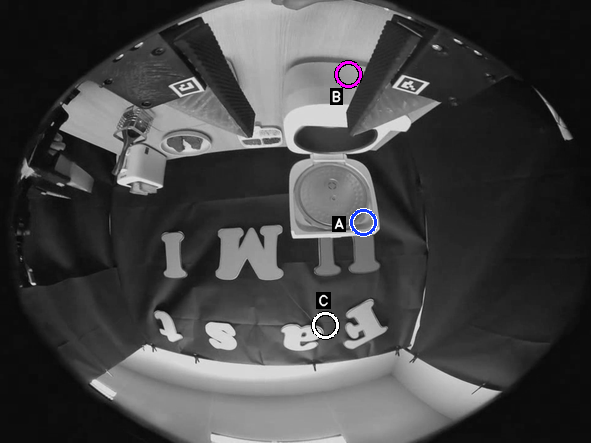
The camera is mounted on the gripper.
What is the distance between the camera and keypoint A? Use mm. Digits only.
496

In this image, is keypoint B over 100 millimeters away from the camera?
yep

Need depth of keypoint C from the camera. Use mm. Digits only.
912

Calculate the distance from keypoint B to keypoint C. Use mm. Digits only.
1141

